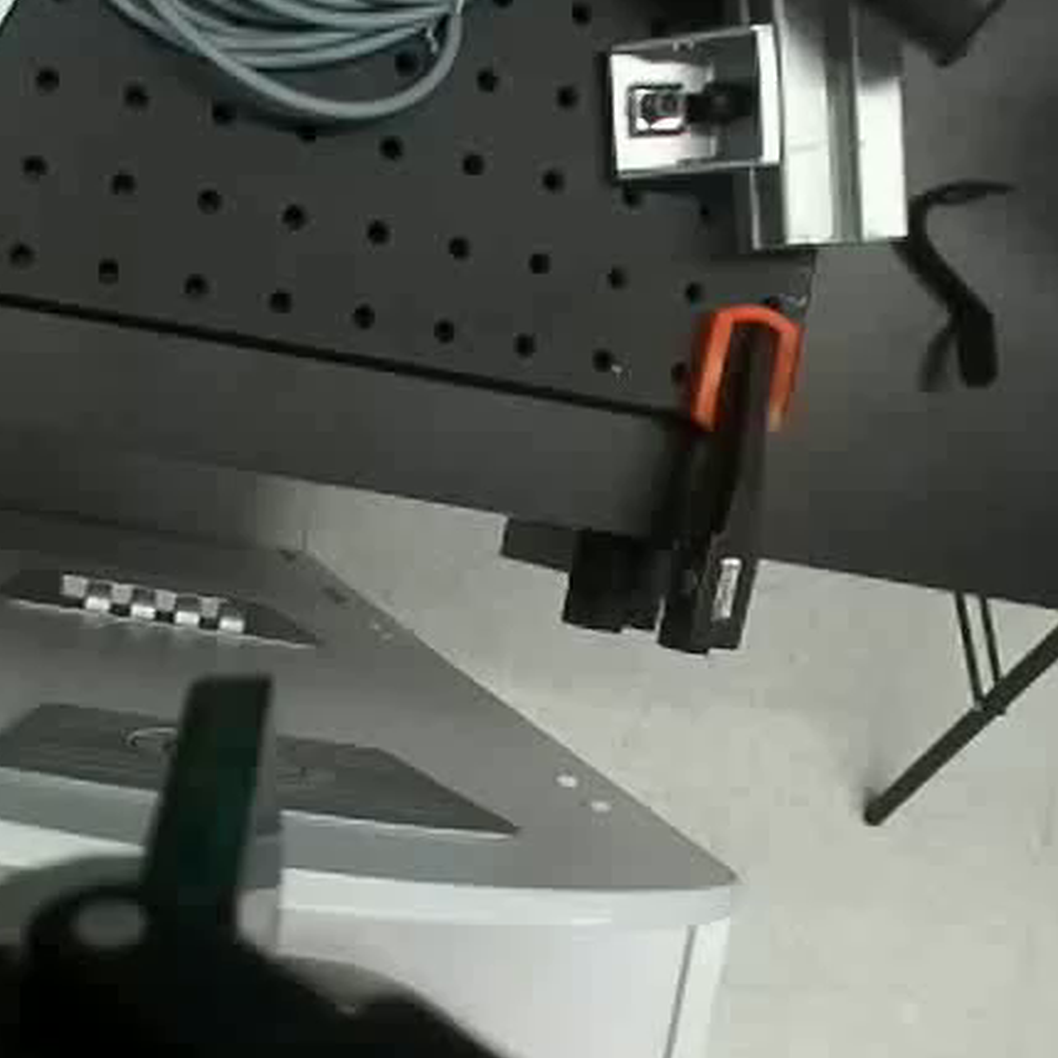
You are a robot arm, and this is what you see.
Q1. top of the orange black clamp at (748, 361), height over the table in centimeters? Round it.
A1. 4 cm

